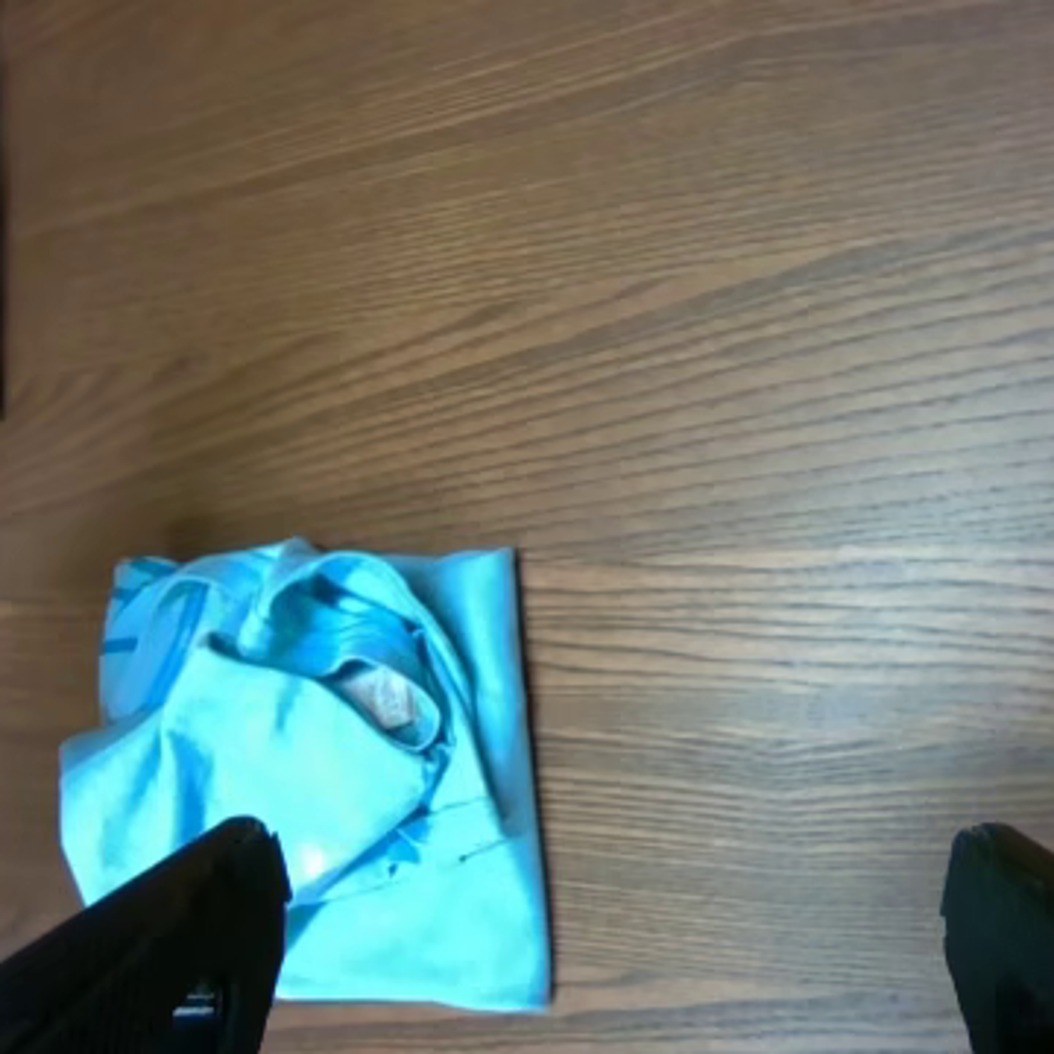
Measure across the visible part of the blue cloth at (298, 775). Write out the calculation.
True span ≈ 20.1 cm
Opposite edges: (62, 775), (531, 775)
Apparent span = 531 − 62 = 469 px
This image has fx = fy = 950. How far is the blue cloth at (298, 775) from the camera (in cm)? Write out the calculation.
Depth = focal length × true span / apparent span = 950 × 20.1 / 469 = 40.7 cm
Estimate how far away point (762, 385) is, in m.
0.383
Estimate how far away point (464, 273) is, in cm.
44.0
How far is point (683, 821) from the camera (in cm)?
37.4
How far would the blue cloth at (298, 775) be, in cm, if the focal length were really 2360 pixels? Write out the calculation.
Depth = focal length × true span / apparent span = 2360 × 20.1 / 469 = 101.1 cm
